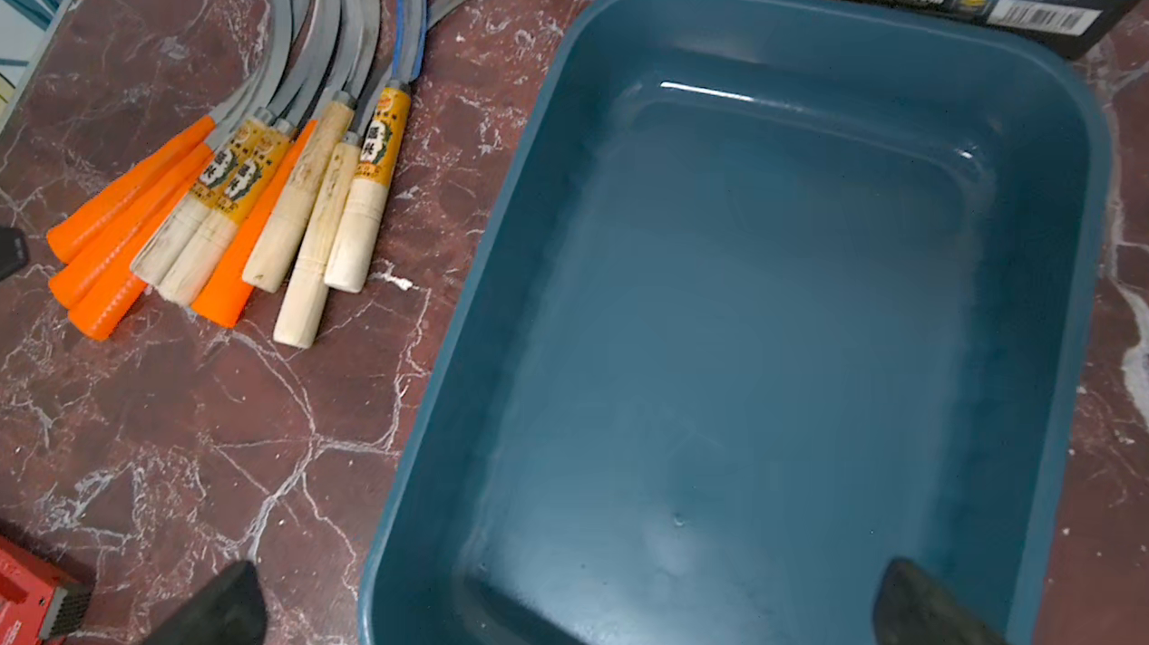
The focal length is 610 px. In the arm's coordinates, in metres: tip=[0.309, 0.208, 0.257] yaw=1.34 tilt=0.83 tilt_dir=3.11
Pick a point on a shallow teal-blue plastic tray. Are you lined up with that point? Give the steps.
Shallow teal-blue plastic tray: at (752, 389)
Where the gripper would land if it went straight down: (668, 514)
Gap right in the picture ≈ 0.047 m
Gap up in the picture ≈ 0.058 m
Picture right, in the arm's axes = (cos(yaw), sin(yaw)) = (cos(1.34), sin(1.34)) = (0.229, 0.973)
Picture up, in the arm's axes = (-sin(yaw), cos(yaw)) = (-0.973, 0.229)
Move = gap right × picture right + gap up × picture up = 0.047 × (0.229, 0.973) + 0.058 × (-0.973, 0.229) = (-0.046, 0.059) m
Goal = tip + move = (0.309, 0.208) + (-0.046, 0.059) = (0.263, 0.267) m
Length of the move = √((-0.046)² + 0.059²) = 0.075 m
Lined up (within 0.02 m)? 0.075 ≥ 0.02, so no
